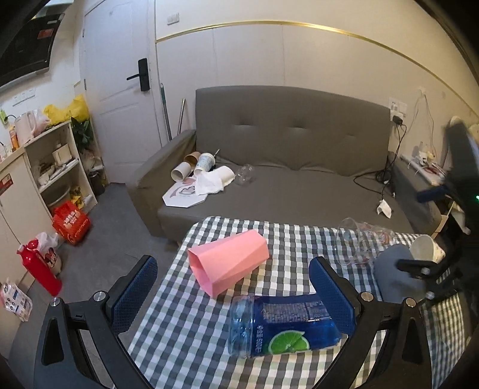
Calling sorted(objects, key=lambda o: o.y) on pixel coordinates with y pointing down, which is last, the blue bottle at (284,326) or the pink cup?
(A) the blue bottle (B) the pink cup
A
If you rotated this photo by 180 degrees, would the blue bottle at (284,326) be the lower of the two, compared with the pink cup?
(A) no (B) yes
A
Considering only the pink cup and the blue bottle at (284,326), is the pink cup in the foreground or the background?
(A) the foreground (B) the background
B
